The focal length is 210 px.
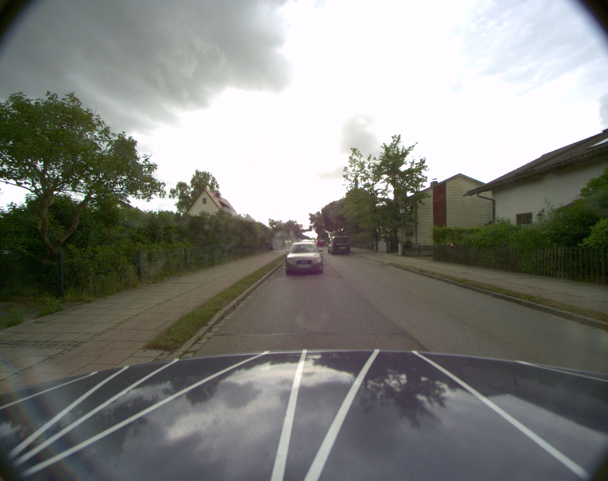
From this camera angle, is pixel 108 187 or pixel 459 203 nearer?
pixel 108 187

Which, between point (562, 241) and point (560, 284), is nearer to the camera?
point (560, 284)

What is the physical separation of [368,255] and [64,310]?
19.9 m

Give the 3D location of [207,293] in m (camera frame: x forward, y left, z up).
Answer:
(6.35, 2.89, -1.51)

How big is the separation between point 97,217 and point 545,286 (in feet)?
48.4

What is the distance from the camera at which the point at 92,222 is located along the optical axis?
736 centimetres

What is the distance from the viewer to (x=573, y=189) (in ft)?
32.9

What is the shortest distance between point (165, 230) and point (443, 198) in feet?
89.1

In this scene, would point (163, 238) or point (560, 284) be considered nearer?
point (560, 284)

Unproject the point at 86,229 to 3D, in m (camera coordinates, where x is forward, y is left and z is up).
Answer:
(7.13, 7.30, 0.44)

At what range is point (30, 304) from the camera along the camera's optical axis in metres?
4.94

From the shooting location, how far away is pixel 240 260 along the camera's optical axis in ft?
52.4

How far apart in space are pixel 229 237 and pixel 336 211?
39.4 meters

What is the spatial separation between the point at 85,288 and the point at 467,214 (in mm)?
31107

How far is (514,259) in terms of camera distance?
26.9ft

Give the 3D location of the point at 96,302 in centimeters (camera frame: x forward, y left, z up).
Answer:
(519, 508, -144)

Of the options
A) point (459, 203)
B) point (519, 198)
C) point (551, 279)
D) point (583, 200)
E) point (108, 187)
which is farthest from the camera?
point (459, 203)

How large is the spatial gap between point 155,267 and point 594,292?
1336 cm

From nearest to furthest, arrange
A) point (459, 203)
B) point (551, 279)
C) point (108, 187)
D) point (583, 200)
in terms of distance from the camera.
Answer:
1. point (108, 187)
2. point (551, 279)
3. point (583, 200)
4. point (459, 203)

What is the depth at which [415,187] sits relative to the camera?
21975 mm

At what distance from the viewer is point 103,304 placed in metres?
5.25

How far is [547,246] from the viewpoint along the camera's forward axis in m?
7.13

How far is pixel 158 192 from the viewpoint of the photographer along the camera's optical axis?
6.11 meters
